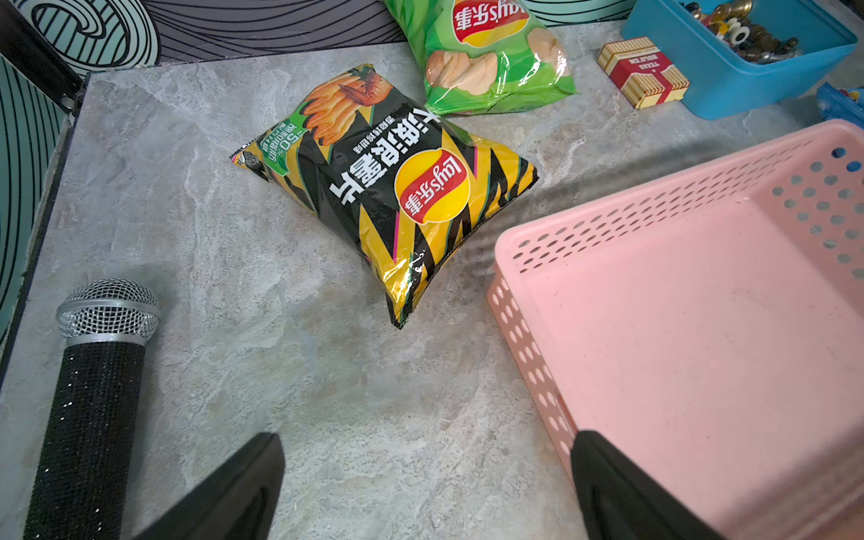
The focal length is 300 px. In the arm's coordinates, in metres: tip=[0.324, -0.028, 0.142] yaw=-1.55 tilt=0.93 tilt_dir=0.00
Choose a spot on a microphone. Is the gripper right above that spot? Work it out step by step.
Microphone: at (101, 374)
Spot straight below the gripper: (421, 440)
Offset right in the image ≈ -0.195 m
Offset up in the image ≈ 0.033 m
Image right, in the arm's axes = (cos(yaw), sin(yaw)) = (cos(-1.55), sin(-1.55)) = (0.021, -1.000)
Image up, in the arm's axes = (-sin(yaw), cos(yaw)) = (1.000, 0.021)
Move = offset right * image right + offset up * image up = -0.195 * (0.021, -1.000) + 0.033 * (1.000, 0.021) = (0.029, 0.196) m
Target = tip + move = (0.324, -0.028) + (0.029, 0.196) = (0.353, 0.168) m
Length of the move = sqrt(0.029^2 + 0.196^2) = 0.198 m
Lined up (within 0.02 m)? 0.198 >= 0.02, so no
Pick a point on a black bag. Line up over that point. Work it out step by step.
Black bag: at (398, 197)
Spot straight below the gripper: (421, 440)
Offset right in the image ≈ -0.019 m
Offset up in the image ≈ 0.147 m
Image right, in the arm's axes = (cos(yaw), sin(yaw)) = (cos(-1.55), sin(-1.55)) = (0.021, -1.000)
Image up, in the arm's axes = (-sin(yaw), cos(yaw)) = (1.000, 0.021)
Move = offset right * image right + offset up * image up = -0.019 * (0.021, -1.000) + 0.147 * (1.000, 0.021) = (0.147, 0.022) m
Target = tip + move = (0.324, -0.028) + (0.147, 0.022) = (0.471, -0.006) m
Length of the move = sqrt(0.147^2 + 0.022^2) = 0.149 m
Lined up before moving (within 0.02 m)? 0.149 >= 0.02, so no
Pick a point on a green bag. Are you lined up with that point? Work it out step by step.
Green bag: at (486, 56)
Spot straight below the gripper: (421, 440)
Offset right in the image ≈ 0.059 m
Offset up in the image ≈ 0.309 m
Image right, in the arm's axes = (cos(yaw), sin(yaw)) = (cos(-1.55), sin(-1.55)) = (0.021, -1.000)
Image up, in the arm's axes = (-sin(yaw), cos(yaw)) = (1.000, 0.021)
Move = offset right * image right + offset up * image up = 0.059 * (0.021, -1.000) + 0.309 * (1.000, 0.021) = (0.310, -0.053) m
Target = tip + move = (0.324, -0.028) + (0.310, -0.053) = (0.634, -0.081) m
Length of the move = sqrt(0.310^2 + (-0.053)^2) = 0.314 m
Lined up (within 0.02 m)? 0.314 >= 0.02, so no
